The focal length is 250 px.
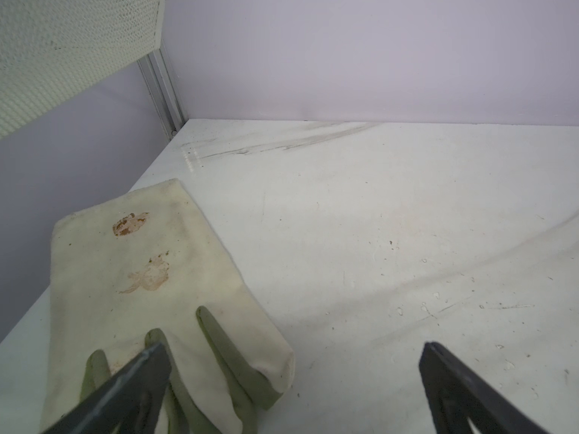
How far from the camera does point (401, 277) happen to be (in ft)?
0.676

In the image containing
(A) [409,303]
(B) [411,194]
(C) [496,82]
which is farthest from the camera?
(C) [496,82]

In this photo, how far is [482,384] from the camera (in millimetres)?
70

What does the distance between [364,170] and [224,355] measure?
0.235 m

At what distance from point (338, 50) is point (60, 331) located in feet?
1.372

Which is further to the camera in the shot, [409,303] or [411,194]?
[411,194]

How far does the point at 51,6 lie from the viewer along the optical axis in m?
0.119

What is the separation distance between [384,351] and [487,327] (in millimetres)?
77

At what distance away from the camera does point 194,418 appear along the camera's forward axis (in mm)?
147

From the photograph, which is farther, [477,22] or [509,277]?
[477,22]

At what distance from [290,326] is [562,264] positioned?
230 mm

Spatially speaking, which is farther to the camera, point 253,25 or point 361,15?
point 253,25

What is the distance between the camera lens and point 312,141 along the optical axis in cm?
35.6

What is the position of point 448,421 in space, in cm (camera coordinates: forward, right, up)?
(8.0, 5.1, -6.1)

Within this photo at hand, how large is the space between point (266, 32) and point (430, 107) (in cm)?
26.9

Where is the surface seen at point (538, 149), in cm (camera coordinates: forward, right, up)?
(30.8, 31.4, 8.0)

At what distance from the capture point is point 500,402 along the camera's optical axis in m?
0.064

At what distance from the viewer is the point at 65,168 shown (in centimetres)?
27.7

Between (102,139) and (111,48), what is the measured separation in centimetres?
19.2

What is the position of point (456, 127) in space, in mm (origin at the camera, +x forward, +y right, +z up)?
(354, 239, 121)

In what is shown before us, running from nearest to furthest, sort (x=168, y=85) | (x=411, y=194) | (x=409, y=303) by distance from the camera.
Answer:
(x=409, y=303) → (x=411, y=194) → (x=168, y=85)

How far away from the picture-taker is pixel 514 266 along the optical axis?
205 millimetres

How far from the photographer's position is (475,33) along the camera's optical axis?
0.318 m
